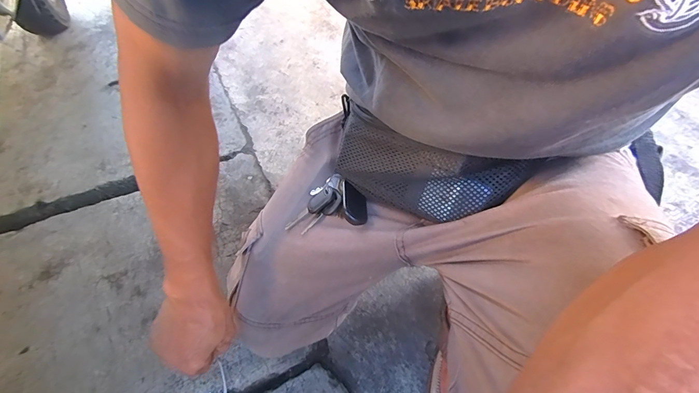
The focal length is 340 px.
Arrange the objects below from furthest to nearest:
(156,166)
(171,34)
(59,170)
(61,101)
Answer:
(61,101)
(59,170)
(156,166)
(171,34)

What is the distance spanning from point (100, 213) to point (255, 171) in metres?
0.328

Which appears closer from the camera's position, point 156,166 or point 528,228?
point 528,228

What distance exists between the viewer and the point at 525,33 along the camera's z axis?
192mm

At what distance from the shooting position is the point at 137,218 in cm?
70.7

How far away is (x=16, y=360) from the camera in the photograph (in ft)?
1.774

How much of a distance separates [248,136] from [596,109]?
79.1cm

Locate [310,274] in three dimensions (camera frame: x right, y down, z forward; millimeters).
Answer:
(-45, 90, 401)

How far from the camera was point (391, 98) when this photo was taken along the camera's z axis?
0.291m

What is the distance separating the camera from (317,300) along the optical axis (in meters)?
0.418

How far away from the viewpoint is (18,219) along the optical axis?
713 millimetres

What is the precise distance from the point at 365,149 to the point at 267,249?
17.7cm

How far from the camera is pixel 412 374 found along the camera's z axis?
20.84 inches

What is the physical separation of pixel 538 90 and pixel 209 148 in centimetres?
28.2

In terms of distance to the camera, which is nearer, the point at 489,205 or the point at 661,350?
the point at 661,350

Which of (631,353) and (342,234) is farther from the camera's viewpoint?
(342,234)

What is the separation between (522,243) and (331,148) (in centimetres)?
25.1

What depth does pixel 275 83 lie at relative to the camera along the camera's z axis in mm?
992

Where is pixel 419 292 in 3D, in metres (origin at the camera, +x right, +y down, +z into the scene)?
(0.125, 0.171, 0.613)

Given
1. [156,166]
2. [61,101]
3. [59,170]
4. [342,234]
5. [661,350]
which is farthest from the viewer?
[61,101]

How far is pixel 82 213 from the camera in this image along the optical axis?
72.3 centimetres

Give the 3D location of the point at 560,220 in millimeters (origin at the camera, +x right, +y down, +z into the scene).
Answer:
(152, 17, 247)

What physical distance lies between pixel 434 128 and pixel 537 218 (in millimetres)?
105
